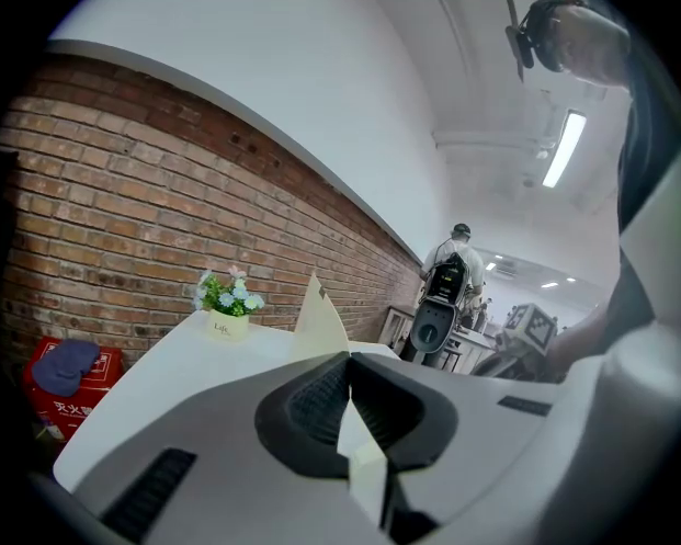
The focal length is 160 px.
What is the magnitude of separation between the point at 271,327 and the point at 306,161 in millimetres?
820

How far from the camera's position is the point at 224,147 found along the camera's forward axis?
445 millimetres

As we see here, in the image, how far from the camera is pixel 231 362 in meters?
0.34

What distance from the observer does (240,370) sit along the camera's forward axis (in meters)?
0.33

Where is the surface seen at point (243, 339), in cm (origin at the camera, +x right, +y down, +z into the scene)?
(-29.2, 20.2, 44.3)

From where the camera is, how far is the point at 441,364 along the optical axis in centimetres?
219.2

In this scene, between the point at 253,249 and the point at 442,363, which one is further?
the point at 442,363

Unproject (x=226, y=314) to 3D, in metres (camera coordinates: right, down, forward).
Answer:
(-0.315, 0.115, 0.401)

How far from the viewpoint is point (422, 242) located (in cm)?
190.9

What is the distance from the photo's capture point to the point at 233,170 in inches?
19.69

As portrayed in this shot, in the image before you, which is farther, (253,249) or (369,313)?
(369,313)

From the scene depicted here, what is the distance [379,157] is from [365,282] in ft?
3.11

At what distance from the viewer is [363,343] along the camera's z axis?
0.70 m

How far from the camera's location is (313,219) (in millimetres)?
842

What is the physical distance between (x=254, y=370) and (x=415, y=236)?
1.76m

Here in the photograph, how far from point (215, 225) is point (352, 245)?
824mm

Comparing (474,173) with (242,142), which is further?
(474,173)

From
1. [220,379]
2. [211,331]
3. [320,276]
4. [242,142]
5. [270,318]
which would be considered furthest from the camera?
[320,276]

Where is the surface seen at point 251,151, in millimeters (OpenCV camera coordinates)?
(-350, -473, 523)

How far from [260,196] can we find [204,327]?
524 millimetres

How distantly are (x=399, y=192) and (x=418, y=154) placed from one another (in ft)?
1.79

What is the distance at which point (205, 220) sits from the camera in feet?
1.59

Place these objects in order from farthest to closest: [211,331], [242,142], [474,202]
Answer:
[474,202]
[242,142]
[211,331]
